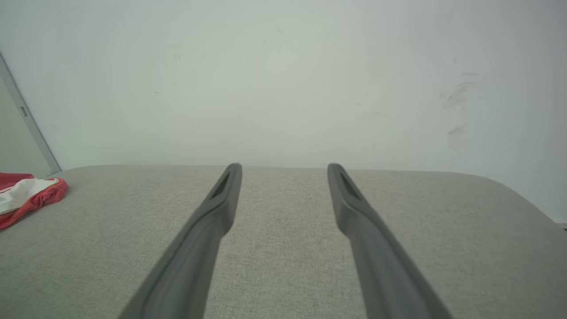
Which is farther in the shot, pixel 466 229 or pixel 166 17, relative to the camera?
pixel 166 17

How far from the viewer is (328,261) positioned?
0.25m

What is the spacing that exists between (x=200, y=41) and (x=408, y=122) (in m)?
0.60

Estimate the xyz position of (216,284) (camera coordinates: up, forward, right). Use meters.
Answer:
(-0.141, 0.236, -0.073)

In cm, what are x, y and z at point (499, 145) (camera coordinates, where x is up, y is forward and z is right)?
(3.4, 55.5, 58.2)

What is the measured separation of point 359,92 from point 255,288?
514 mm

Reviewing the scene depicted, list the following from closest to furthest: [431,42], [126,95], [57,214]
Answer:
[57,214], [431,42], [126,95]

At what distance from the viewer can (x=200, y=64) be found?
605mm

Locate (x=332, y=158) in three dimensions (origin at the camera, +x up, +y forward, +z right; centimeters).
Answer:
(-0.4, 64.6, 15.0)

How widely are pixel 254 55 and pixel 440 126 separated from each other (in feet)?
1.74

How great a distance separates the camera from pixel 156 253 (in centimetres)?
28.0

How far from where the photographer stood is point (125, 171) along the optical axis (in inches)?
21.24

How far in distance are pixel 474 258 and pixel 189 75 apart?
0.72 meters

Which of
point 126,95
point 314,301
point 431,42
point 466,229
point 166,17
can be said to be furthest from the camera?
point 126,95

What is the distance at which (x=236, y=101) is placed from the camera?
63.1 centimetres

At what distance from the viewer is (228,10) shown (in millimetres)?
538

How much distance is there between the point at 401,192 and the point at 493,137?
415mm

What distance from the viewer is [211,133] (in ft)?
2.26

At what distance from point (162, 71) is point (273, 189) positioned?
0.52 metres

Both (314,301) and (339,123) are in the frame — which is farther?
(339,123)

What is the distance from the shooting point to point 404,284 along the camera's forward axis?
55 mm

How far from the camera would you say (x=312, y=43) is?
1.760 ft

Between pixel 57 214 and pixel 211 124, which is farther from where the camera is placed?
pixel 211 124
